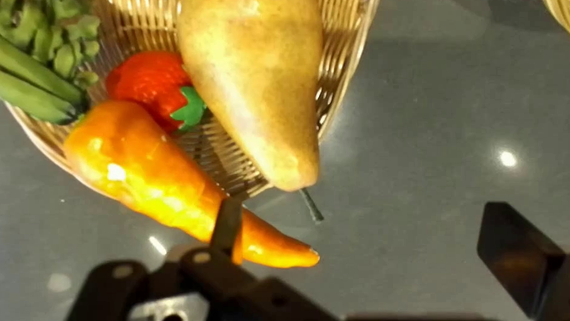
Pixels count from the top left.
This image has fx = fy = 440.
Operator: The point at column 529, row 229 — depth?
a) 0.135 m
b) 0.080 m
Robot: a) 0.135 m
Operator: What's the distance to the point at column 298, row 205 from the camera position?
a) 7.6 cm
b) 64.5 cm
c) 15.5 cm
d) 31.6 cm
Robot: d) 31.6 cm
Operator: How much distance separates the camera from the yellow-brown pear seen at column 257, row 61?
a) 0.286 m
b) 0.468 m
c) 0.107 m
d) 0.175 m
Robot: d) 0.175 m
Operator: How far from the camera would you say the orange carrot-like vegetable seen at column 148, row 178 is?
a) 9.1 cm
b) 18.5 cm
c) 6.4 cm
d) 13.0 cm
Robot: b) 18.5 cm
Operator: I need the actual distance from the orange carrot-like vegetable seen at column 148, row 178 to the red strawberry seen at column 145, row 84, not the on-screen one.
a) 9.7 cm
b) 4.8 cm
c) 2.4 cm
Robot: b) 4.8 cm
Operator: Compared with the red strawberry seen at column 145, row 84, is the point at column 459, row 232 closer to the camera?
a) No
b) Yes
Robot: a) No
